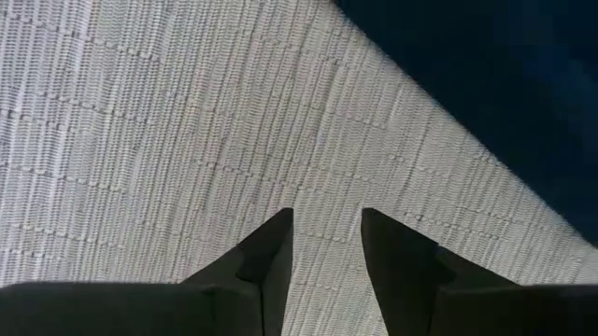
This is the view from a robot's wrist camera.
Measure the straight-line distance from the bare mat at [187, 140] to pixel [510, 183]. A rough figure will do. 166 millimeters
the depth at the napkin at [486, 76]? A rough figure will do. 144 millimeters
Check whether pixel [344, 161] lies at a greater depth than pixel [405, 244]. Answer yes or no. Yes
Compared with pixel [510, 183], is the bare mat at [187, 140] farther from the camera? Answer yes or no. No
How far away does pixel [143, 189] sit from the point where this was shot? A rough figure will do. 135 millimeters
